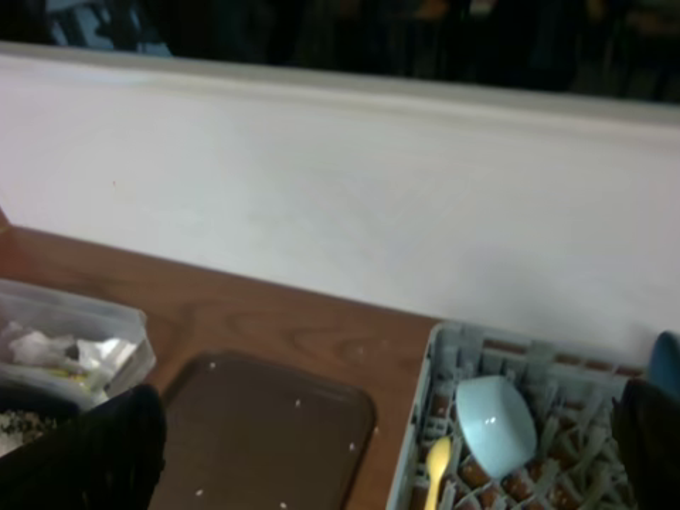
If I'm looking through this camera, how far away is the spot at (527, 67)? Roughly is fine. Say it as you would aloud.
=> twenty-three inches
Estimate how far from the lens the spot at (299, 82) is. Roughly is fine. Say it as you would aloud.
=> twenty-four inches
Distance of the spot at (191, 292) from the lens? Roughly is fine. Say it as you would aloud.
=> thirty-four inches
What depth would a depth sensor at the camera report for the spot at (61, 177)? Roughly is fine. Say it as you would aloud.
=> thirty-five inches
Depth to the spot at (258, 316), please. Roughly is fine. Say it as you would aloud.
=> thirty-two inches
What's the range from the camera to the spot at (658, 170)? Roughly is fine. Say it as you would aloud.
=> nineteen inches
